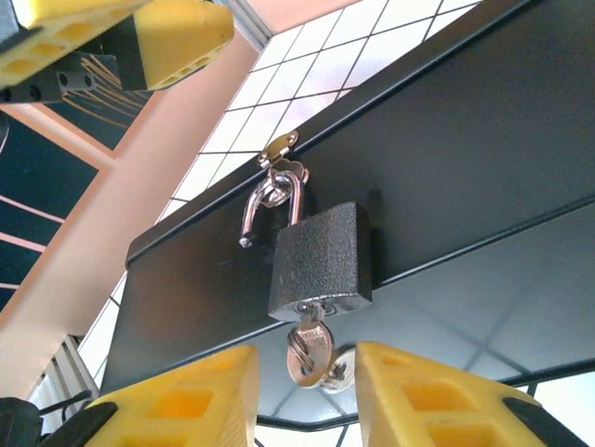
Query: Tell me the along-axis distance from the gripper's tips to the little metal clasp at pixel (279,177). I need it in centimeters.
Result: Approximately 6.7 centimeters.
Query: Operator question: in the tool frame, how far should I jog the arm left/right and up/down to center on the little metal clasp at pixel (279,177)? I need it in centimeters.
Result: Move 0.9 centimeters left and 2.6 centimeters up.
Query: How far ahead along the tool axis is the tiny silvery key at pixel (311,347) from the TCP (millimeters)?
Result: 5 millimeters more.
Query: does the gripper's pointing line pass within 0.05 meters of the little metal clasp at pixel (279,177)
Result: Yep.
